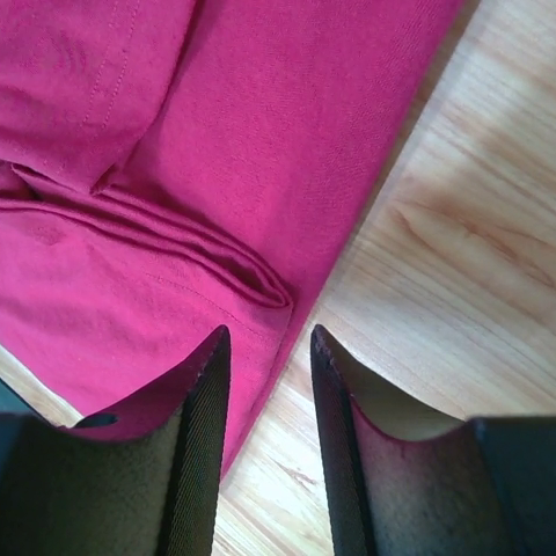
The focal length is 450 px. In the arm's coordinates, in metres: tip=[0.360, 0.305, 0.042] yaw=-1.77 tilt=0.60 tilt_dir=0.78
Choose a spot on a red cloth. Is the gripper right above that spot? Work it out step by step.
Red cloth: pixel (152, 168)
Where the gripper would land: (299, 305)
Offset right in the image ≈ -0.059 m
Offset up in the image ≈ 0.043 m
Image right, in the arm's axes = (cos(yaw), sin(yaw)) = (cos(-1.77), sin(-1.77)) = (-0.198, -0.980)
Image up, in the arm's axes = (-sin(yaw), cos(yaw)) = (0.980, -0.198)
Move = offset right · image right + offset up · image up = -0.059 · (-0.198, -0.980) + 0.043 · (0.980, -0.198) = (0.054, 0.049) m
New position = tip + move = (0.360, 0.305) + (0.054, 0.049) = (0.414, 0.354) m
Length of the move = √(0.054² + 0.049²) = 0.073 m
Lined up (within 0.02 m)? 0.073 ≥ 0.02, so no
